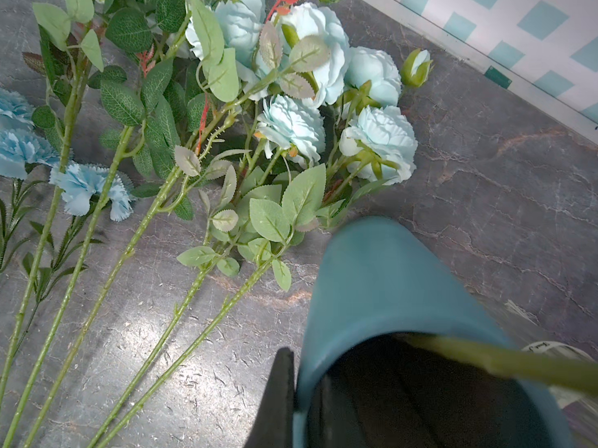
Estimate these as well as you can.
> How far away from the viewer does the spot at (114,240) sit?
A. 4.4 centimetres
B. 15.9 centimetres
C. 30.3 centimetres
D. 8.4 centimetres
C
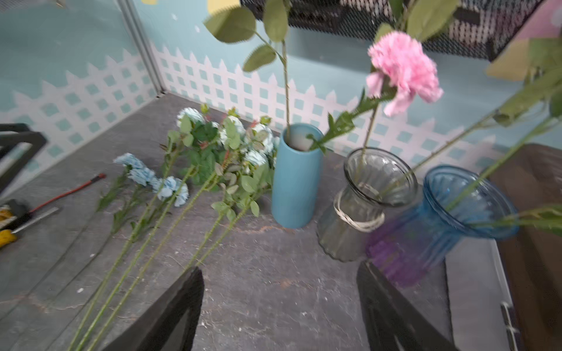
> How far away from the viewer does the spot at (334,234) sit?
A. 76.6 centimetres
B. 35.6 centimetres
B
